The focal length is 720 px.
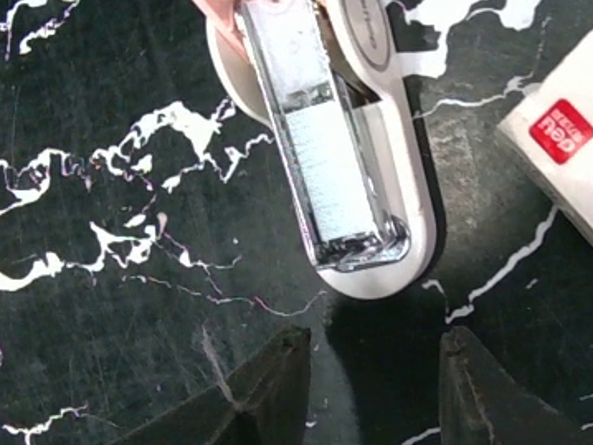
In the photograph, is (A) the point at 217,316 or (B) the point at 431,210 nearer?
(B) the point at 431,210

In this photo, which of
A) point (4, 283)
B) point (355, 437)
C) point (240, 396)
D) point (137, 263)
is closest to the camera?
point (240, 396)

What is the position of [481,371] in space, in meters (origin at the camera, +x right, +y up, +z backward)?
(0.029, -0.023, -0.109)

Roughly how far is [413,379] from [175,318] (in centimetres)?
6.2

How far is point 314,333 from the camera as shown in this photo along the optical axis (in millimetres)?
164

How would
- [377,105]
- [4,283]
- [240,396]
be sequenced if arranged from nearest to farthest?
[240,396] → [377,105] → [4,283]

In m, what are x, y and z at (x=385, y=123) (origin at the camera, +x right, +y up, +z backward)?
(0.018, 0.019, -0.141)

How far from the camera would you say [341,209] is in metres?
0.141

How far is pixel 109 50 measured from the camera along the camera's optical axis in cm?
17.9

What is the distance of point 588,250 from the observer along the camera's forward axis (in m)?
0.134

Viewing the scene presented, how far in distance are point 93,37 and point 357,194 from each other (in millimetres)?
82

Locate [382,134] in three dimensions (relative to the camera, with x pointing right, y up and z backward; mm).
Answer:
(17, 17, -140)

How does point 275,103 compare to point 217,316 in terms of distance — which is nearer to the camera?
point 275,103

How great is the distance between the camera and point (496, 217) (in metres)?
0.142

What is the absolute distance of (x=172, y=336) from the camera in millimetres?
183

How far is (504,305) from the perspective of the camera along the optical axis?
0.143 metres

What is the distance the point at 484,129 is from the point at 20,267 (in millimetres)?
129

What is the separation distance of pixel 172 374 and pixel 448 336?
79 mm

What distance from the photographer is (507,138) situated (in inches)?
4.72

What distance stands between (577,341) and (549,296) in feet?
0.035

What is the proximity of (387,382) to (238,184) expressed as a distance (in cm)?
5.6

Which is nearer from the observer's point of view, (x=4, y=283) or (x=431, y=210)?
(x=431, y=210)

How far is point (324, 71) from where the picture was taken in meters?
0.135
